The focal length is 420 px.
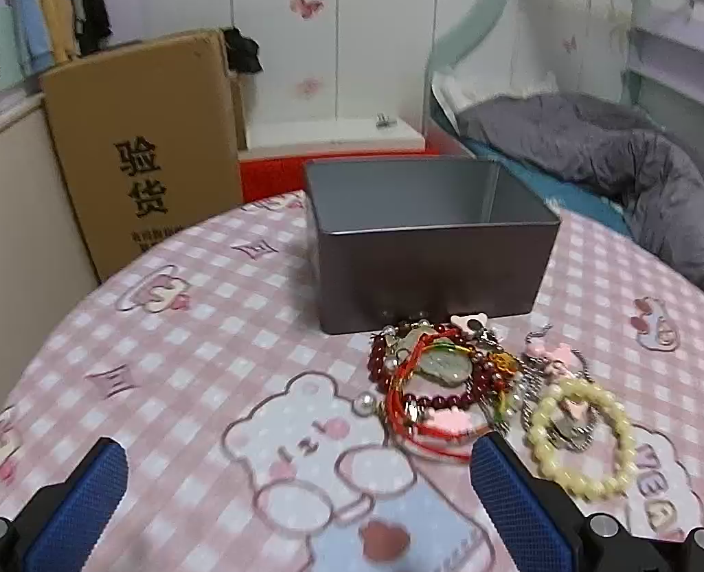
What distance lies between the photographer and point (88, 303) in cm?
25.7

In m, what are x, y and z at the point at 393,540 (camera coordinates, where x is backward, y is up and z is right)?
(-0.151, -0.103, 0.020)

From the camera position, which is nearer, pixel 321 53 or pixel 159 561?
pixel 159 561

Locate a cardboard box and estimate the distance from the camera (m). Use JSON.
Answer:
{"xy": [145, 150], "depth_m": 0.908}

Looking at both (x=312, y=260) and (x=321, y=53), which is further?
(x=321, y=53)

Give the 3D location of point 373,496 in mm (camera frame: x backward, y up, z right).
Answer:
(-167, -90, 11)

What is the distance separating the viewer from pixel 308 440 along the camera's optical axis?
0.618ft

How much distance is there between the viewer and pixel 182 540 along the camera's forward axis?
142 millimetres

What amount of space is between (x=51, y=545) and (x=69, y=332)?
220 mm

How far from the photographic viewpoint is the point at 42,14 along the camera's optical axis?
28.69 inches

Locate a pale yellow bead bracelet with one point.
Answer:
(582,449)

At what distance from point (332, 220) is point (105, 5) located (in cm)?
147.8

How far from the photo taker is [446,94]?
5.024 feet

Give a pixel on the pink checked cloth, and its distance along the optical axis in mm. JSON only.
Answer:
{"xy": [187, 377], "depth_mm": 213}

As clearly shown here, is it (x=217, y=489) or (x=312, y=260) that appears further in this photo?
(x=312, y=260)

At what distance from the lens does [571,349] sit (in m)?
0.239

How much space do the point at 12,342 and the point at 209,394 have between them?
750 mm

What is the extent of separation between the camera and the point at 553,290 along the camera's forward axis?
0.285m

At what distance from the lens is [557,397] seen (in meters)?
0.200

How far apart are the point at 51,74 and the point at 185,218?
0.531m

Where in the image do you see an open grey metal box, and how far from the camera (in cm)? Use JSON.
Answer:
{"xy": [424, 239], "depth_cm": 21.4}
